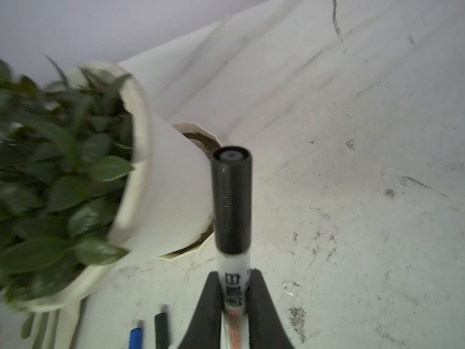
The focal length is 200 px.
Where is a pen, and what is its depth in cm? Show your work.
Position in the image: (235, 258)
Edge pixels: (214, 232), (250, 232)
Span in pixels = 250 − 214 = 36 px
Actual span ≈ 1.2 cm
Depth = focal length × actual span / span in pixels = 200 × 1.2 / 36 = 6.7 cm
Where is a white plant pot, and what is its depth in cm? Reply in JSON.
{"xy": [163, 218], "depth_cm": 14.7}
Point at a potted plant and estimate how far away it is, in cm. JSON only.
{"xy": [82, 208], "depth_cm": 10.3}
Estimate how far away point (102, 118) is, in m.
0.13
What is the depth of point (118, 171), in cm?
9.9
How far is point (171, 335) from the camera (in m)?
0.23
